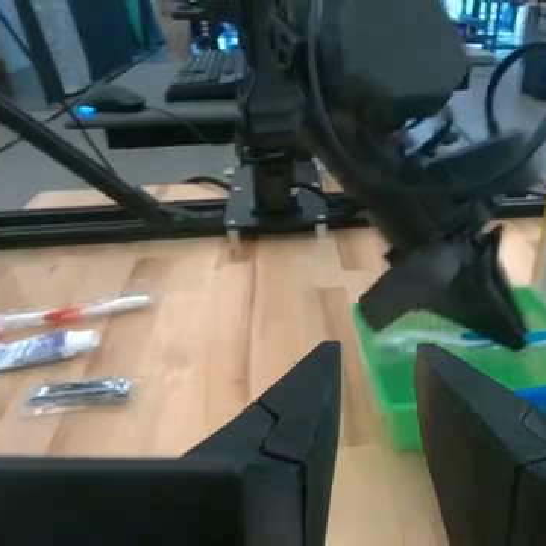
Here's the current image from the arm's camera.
The gap from the gripper tips to the toothpaste tube @ (56,346) is around 15.5 in.
